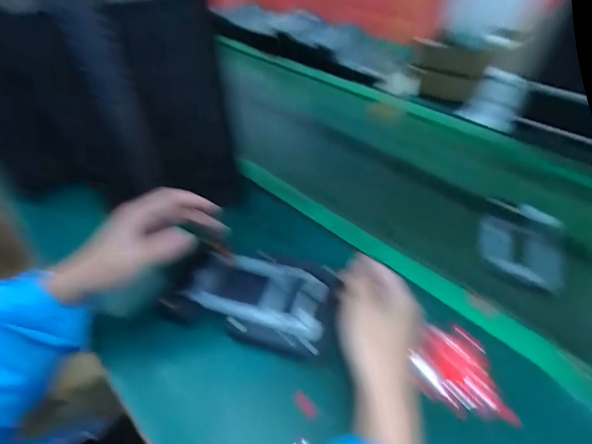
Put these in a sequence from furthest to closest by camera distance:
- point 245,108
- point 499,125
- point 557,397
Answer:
point 245,108, point 499,125, point 557,397

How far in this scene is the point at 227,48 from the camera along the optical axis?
1.042m

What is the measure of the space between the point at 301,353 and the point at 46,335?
241 millimetres

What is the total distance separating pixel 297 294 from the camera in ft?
1.222

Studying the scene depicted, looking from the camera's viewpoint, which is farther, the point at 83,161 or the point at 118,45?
the point at 83,161

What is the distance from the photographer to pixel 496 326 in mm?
361

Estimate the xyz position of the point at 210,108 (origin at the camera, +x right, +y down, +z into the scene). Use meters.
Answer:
(-0.172, -0.228, 0.657)

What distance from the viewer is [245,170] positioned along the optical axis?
58.1 centimetres

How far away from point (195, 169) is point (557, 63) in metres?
0.744

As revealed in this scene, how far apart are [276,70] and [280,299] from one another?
2.567 feet

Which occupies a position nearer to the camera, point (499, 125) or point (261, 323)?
point (261, 323)

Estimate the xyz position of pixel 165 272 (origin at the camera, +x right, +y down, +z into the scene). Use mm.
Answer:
(-152, 59, 377)

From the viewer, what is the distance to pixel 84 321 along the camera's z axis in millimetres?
321

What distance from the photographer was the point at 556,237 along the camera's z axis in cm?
46.6

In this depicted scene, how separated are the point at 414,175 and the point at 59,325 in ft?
1.699

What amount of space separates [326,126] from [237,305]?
0.614 m

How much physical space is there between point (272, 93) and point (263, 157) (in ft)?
0.557

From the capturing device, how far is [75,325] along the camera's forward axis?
0.311 meters

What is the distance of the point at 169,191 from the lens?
0.344m

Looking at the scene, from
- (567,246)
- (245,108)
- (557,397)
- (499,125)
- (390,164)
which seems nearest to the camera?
(557,397)

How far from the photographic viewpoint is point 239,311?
355mm

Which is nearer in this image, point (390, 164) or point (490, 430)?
point (490, 430)

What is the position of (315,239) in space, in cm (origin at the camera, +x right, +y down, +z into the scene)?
(2.7, 2.5, 45.1)
